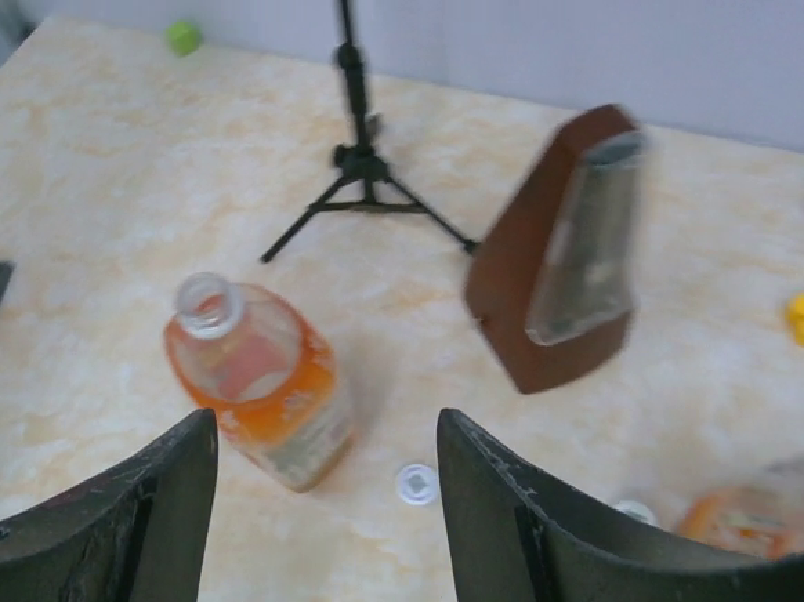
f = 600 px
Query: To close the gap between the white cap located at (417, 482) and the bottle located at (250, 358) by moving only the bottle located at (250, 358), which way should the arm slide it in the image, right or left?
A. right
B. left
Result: A.
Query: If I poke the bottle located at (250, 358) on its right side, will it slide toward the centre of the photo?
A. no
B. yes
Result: A.
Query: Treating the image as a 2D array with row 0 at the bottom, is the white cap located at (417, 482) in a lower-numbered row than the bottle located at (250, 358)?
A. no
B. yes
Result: B.
